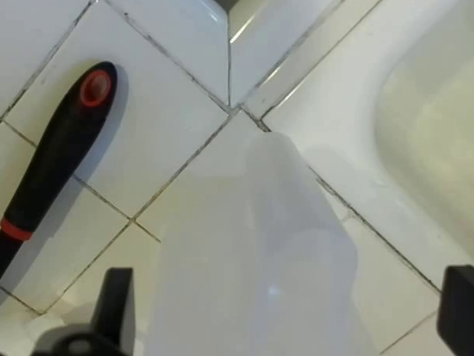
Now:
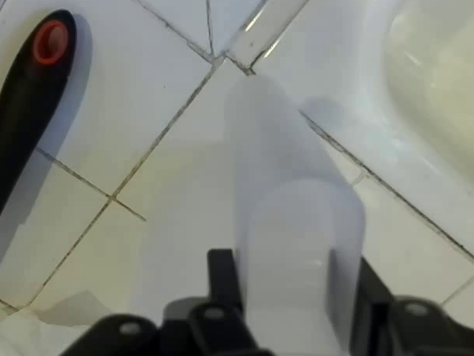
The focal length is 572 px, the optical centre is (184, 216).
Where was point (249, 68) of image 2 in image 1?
[259, 119]
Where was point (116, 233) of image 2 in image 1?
[133, 251]
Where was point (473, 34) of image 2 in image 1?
[453, 92]
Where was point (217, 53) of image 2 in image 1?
[234, 105]
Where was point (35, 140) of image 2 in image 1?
[73, 168]
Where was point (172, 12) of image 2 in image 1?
[199, 69]
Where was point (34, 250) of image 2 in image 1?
[59, 261]
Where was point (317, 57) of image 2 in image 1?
[318, 115]
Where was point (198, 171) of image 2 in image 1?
[209, 202]
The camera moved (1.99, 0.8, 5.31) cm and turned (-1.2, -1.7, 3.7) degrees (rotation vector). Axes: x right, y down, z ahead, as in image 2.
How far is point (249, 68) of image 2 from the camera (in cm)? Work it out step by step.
In image 1: (259, 119)
Lens distortion: small
Without the rotation = (259, 119) rotated by (1.2, 1.7, -3.7) degrees = (270, 101)
Shift in y = 101 - 68 = 33 px
Pixels from centre = 101 - 216 = -115 px
Depth = (focal length * move down - pixels from centre * move ahead) / shift = (572 * 0.8 - (-115) * 5.31) / 33 = (457.6 - (-610.65)) / 33 = 1068.25 / 33 = 32.4 cm
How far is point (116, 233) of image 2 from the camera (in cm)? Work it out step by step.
In image 1: (133, 251)
Lens distortion: small
Without the rotation = (133, 251) rotated by (1.2, 1.7, -3.7) degrees = (152, 242)
Shift in x = 152 - 116 = 36 px
Pixels from centre = 152 - 184 = -32 px
Depth = (focal length * move right - pixels from centre * move ahead) / shift = (572 * 1.99 - (-32) * 5.31) / 36 = (1138.28 - (-169.92)) / 36 = 1308.2 / 36 = 36.3 cm
